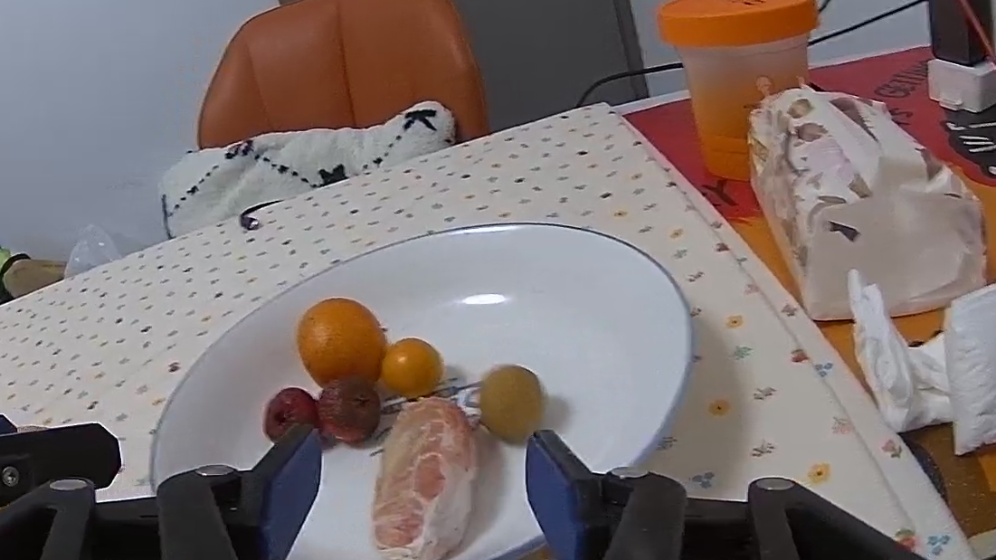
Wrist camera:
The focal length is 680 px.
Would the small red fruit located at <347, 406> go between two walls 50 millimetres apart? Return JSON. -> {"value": true}
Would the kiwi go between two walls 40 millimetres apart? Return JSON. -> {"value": true}
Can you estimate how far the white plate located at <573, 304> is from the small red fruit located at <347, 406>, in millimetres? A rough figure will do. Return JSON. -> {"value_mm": 103}
